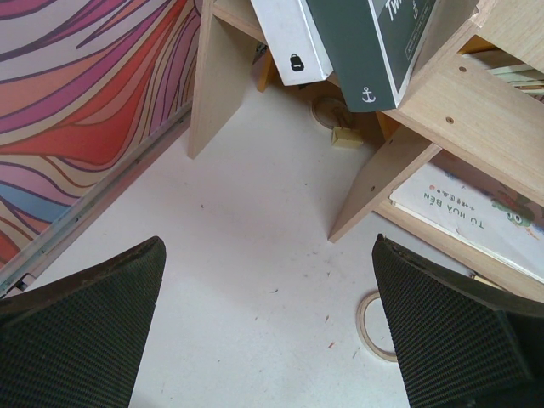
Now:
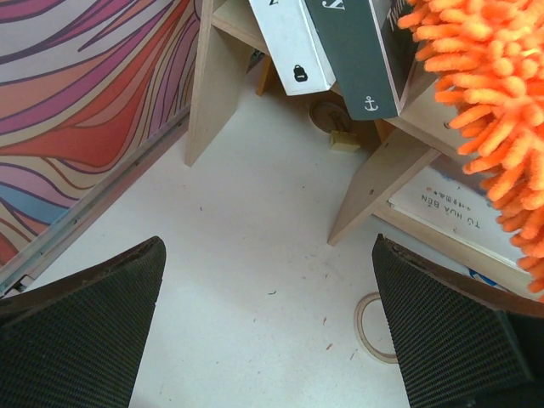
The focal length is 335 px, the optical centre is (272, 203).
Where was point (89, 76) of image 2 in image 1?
[88, 73]
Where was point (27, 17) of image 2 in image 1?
[23, 14]
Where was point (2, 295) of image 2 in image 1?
[4, 294]
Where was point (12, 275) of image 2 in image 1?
[14, 274]
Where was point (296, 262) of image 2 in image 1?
[298, 260]
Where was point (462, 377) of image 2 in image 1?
on the gripper
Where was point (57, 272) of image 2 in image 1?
[58, 271]
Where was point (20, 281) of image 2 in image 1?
[22, 280]
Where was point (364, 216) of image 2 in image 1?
[364, 213]
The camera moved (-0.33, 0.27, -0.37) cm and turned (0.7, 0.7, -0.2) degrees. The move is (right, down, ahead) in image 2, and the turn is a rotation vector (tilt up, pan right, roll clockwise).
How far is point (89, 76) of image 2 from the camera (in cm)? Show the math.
In image 1: (88, 73)
Lens distortion: small
Without the rotation = (88, 73) rotated by (-0.7, -0.7, 0.2) degrees = (84, 76)
Parallax in x = 84 - 89 = -5 px, too small to triangulate
Depth ≈ 37.0 cm
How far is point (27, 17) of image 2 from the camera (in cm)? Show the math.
In image 1: (23, 14)
Lens distortion: small
Without the rotation = (23, 14) rotated by (-0.7, -0.7, 0.2) degrees = (19, 17)
Parallax in x = 19 - 27 = -8 px, too small to triangulate
Depth ≈ 27.4 cm
